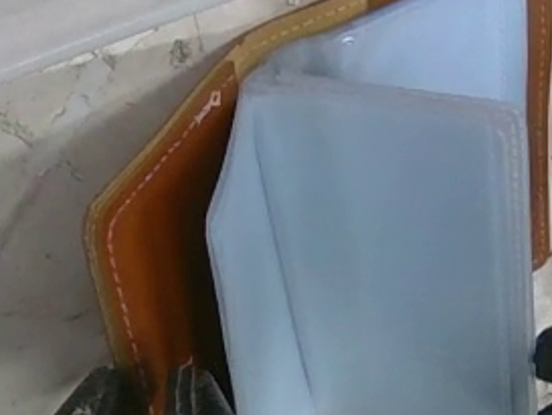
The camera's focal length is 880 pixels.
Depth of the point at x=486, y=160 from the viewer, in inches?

6.0 in

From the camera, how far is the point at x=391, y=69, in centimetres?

20.5 cm

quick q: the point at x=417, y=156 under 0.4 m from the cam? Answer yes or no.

yes

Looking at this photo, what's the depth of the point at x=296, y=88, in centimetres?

17.3 cm

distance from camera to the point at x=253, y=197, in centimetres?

17.8 cm

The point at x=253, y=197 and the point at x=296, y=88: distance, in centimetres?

2.3 cm

